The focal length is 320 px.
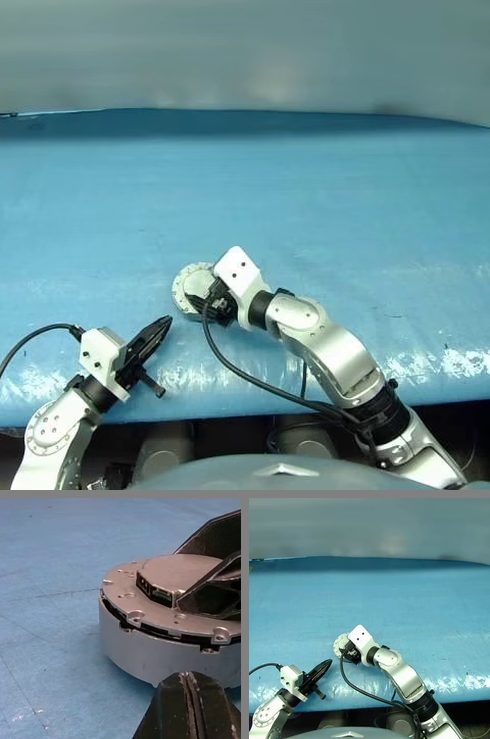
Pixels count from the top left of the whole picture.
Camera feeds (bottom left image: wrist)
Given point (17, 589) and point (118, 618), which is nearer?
point (118, 618)

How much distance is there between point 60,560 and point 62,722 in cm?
17.2

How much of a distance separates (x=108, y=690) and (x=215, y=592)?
6.9cm

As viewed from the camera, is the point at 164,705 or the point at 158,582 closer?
the point at 164,705

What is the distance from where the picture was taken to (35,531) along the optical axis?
34.0 cm

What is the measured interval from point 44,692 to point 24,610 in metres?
0.076

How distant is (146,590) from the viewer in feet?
0.473

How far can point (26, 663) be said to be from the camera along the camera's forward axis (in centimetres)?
16.8

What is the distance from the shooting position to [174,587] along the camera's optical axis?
0.444 feet

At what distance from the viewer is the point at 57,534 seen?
0.334m

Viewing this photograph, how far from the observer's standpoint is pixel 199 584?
0.407ft

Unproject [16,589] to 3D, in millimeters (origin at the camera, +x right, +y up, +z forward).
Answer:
(-72, 20, 233)

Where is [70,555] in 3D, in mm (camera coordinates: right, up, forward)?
(-43, 55, 290)

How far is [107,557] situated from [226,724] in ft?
0.781

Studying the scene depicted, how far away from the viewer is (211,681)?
0.083 metres

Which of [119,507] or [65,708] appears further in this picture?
[119,507]

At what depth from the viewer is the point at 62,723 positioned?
136 millimetres

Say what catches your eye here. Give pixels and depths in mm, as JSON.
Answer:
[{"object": "motor housing", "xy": [141, 650], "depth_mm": 132}]
